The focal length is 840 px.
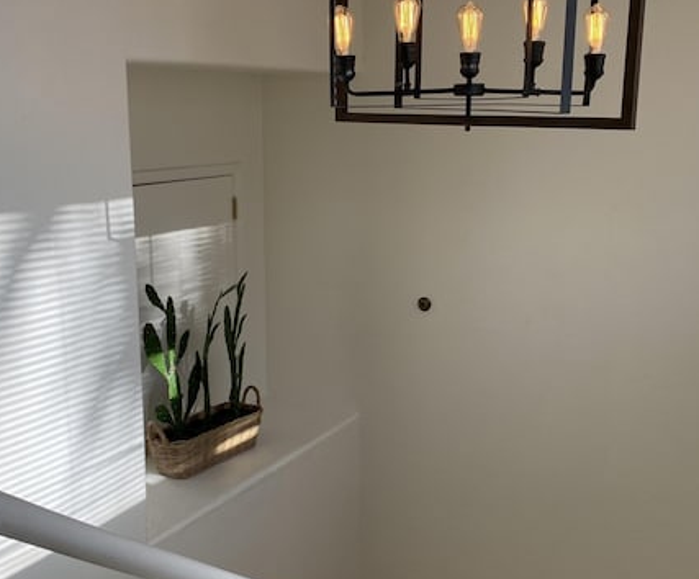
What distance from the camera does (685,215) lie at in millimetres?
3071

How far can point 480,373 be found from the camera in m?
3.56

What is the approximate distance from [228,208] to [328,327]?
0.72 m

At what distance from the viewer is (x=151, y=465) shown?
3293mm

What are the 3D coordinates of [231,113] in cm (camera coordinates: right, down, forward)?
(-52, -77, 366)

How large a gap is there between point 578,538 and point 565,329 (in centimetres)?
88

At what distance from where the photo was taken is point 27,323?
2.16m

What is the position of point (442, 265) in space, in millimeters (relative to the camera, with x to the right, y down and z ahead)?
(390, -99, 3548)

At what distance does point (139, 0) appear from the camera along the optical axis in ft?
7.89

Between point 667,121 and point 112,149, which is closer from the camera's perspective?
point 112,149

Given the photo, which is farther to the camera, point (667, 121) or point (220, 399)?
point (220, 399)

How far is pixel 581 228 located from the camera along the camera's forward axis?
3.25 meters

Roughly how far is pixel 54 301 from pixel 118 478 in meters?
0.65

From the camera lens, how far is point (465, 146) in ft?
11.2

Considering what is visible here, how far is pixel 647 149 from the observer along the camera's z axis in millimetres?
3089

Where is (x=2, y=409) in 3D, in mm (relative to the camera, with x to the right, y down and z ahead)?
(-896, 311, 2112)

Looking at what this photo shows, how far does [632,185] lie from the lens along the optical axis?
3.14m

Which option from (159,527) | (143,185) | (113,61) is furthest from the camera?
(143,185)

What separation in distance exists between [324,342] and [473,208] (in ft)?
3.17

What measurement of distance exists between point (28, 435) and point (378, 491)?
6.77 ft

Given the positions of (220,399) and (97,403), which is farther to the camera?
(220,399)

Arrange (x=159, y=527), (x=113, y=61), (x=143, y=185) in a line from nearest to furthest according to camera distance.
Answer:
1. (x=113, y=61)
2. (x=159, y=527)
3. (x=143, y=185)

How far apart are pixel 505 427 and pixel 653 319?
76 centimetres
